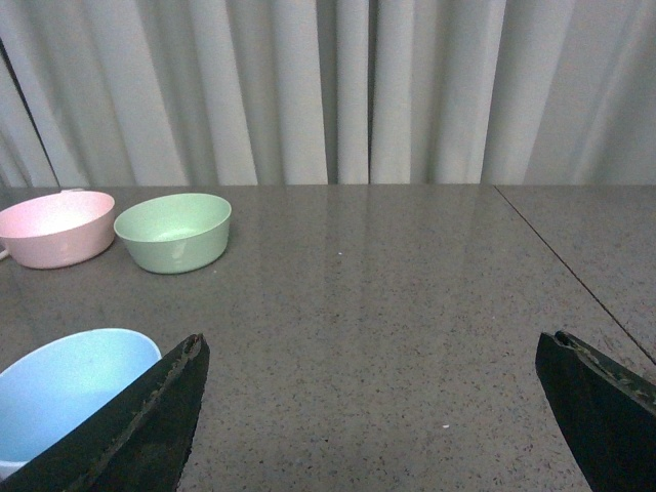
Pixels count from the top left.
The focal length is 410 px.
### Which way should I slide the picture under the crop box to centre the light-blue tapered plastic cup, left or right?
Right.

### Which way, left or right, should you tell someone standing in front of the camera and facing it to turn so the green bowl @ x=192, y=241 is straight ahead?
Right.

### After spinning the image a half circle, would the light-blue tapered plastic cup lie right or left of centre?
Right.

